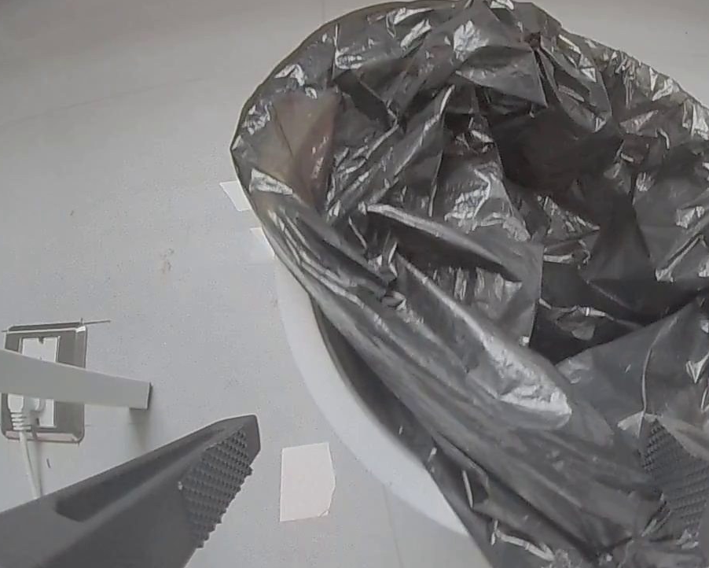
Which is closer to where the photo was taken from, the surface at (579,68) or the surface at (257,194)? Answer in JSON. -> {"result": "surface at (257,194)"}
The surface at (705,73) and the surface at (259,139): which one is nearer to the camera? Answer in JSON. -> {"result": "surface at (259,139)"}
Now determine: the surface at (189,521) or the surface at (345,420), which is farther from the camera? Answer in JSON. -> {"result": "surface at (345,420)"}
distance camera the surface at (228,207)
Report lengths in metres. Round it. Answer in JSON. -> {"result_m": 0.44}
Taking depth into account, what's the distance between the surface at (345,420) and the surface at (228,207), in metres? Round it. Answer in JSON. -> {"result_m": 0.36}
